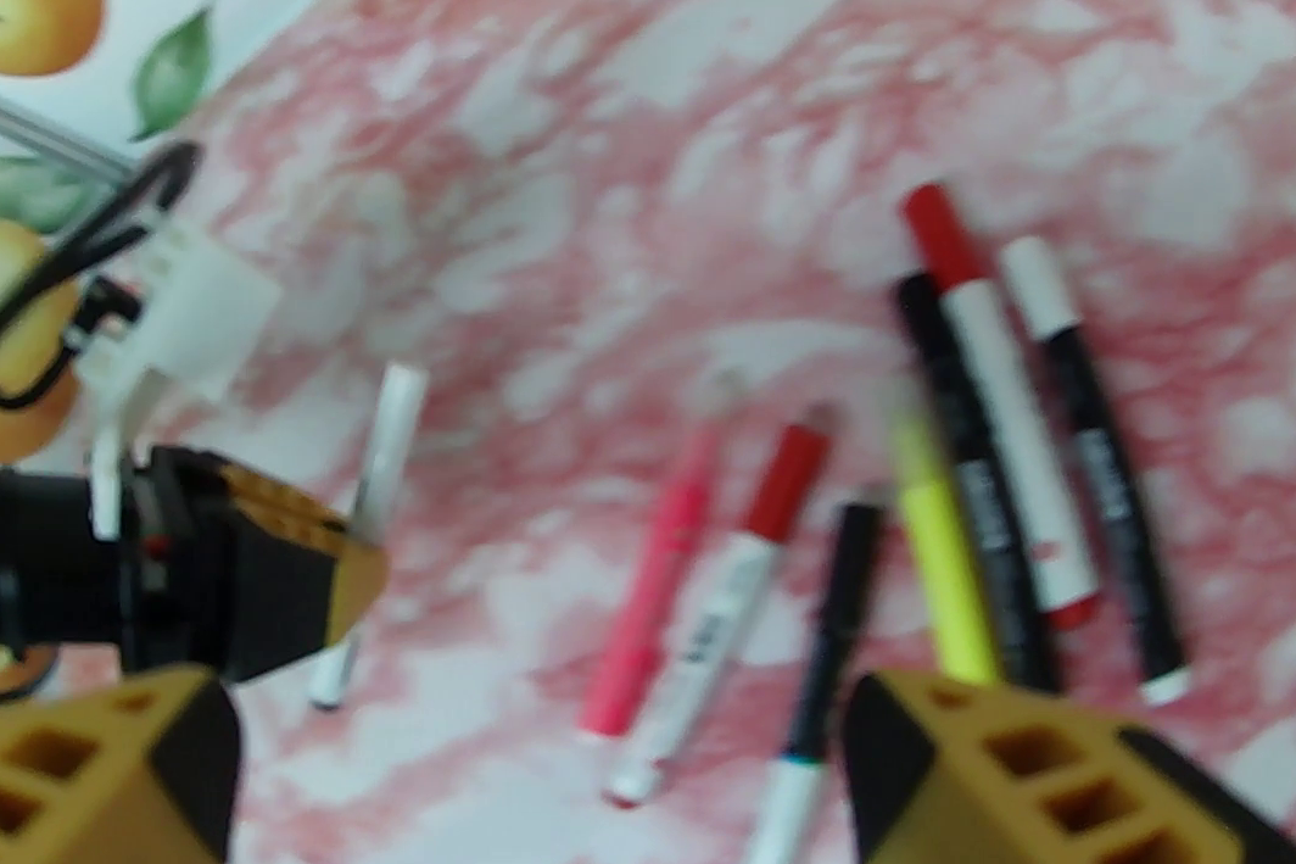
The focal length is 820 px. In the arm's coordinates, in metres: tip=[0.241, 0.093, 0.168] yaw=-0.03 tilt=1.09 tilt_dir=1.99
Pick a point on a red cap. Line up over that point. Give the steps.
Red cap: at (927, 210)
Going straight down, the gripper lands at: (910, 683)
Offset right in the image ≈ 0.034 m
Offset up in the image ≈ 0.141 m
Image right, in the arm's axes = (cos(yaw), sin(yaw)) = (cos(-0.03), sin(-0.03)) = (1.000, -0.030)
Image up, in the arm's axes = (-sin(yaw), cos(yaw)) = (0.030, 1.000)
Move = offset right × image right + offset up × image up = 0.034 × (1.000, -0.030) + 0.141 × (0.030, 1.000) = (0.038, 0.140) m
New position = tip + move = (0.241, 0.093) + (0.038, 0.140) = (0.279, 0.233) m
Distance to move = √(0.038² + 0.140²) = 0.145 m
Lined up before the move (within 0.02 m)? 0.145 ≥ 0.02, so no
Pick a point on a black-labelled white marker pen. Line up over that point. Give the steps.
Black-labelled white marker pen: at (1035, 283)
Going straight down, the gripper lands at: (910, 683)
Offset right in the image ≈ 0.061 m
Offset up in the image ≈ 0.107 m
Image right, in the arm's axes = (cos(yaw), sin(yaw)) = (cos(-0.03), sin(-0.03)) = (1.000, -0.030)
Image up, in the arm's axes = (-sin(yaw), cos(yaw)) = (0.030, 1.000)
Move = offset right × image right + offset up × image up = 0.061 × (1.000, -0.030) + 0.107 × (0.030, 1.000) = (0.064, 0.105) m
New position = tip + move = (0.241, 0.093) + (0.064, 0.105) = (0.305, 0.198) m
Distance to move = √(0.064² + 0.105²) = 0.123 m
Lined up before the move (within 0.02 m)? 0.123 ≥ 0.02, so no
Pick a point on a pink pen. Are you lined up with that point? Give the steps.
Pink pen: at (630, 664)
Going straight down, the gripper lands at: (910, 683)
Offset right in the image ≈ -0.093 m
Offset up in the image ≈ 0.016 m
Image right, in the arm's axes = (cos(yaw), sin(yaw)) = (cos(-0.03), sin(-0.03)) = (1.000, -0.030)
Image up, in the arm's axes = (-sin(yaw), cos(yaw)) = (0.030, 1.000)
Move = offset right × image right + offset up × image up = -0.093 × (1.000, -0.030) + 0.016 × (0.030, 1.000) = (-0.093, 0.019) m
New position = tip + move = (0.241, 0.093) + (-0.093, 0.019) = (0.148, 0.112) m
Distance to move = √((-0.093)² + 0.019²) = 0.095 m
Lined up (within 0.02 m)? 0.095 ≥ 0.02, so no
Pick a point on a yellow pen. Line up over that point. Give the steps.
Yellow pen: at (927, 505)
Going straight down, the gripper lands at: (910, 683)
Offset right in the image ≈ 0.014 m
Offset up in the image ≈ 0.051 m
Image right, in the arm's axes = (cos(yaw), sin(yaw)) = (cos(-0.03), sin(-0.03)) = (1.000, -0.030)
Image up, in the arm's axes = (-sin(yaw), cos(yaw)) = (0.030, 1.000)
Move = offset right × image right + offset up × image up = 0.014 × (1.000, -0.030) + 0.051 × (0.030, 1.000) = (0.016, 0.051) m
New position = tip + move = (0.241, 0.093) + (0.016, 0.051) = (0.257, 0.144) m
Distance to move = √(0.016² + 0.051²) = 0.053 m
Lined up before the move (within 0.02 m)? 0.053 ≥ 0.02, so no
